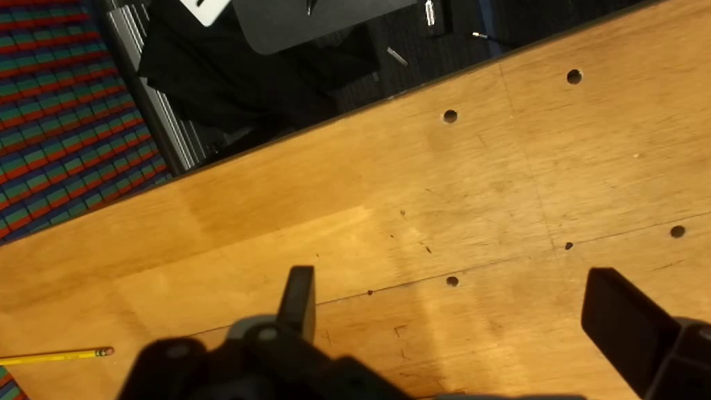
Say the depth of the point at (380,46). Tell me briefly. Looks like 104.5 cm.
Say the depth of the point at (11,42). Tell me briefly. Looks like 88.4 cm.
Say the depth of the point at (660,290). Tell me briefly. Looks like 36.3 cm.
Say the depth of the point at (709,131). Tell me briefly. Looks like 31.4 cm.
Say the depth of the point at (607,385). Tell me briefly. Looks like 40.7 cm.
